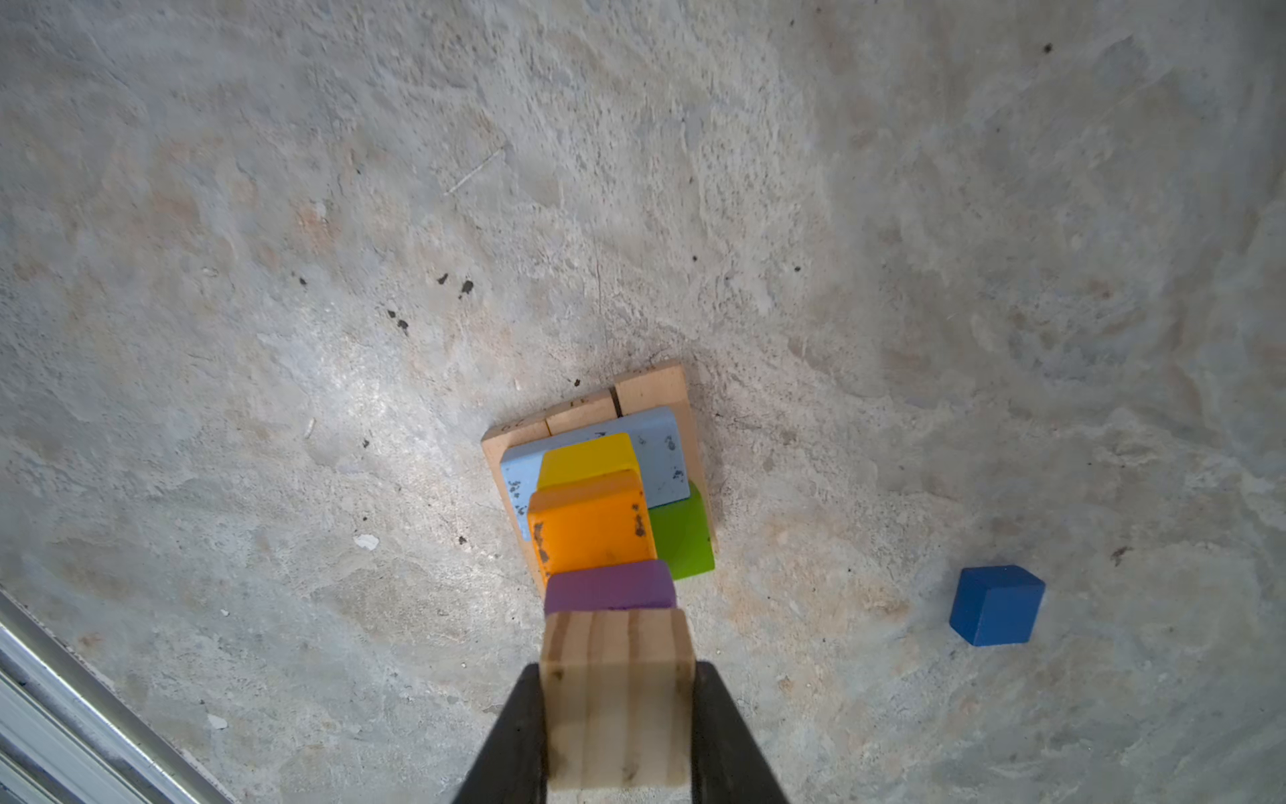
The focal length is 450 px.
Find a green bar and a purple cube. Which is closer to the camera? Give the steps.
Green bar: pixel (685, 533), depth: about 16.2 cm
Purple cube: pixel (608, 588), depth: about 10.4 cm
Compare the depths: 10.4 < 16.2
Closer to the camera: purple cube
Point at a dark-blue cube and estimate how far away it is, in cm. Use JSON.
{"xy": [996, 604], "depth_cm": 20.3}
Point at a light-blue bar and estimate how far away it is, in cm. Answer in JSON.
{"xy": [662, 453], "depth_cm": 15.2}
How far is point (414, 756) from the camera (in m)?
0.215
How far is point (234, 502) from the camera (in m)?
0.173
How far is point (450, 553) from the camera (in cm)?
18.7
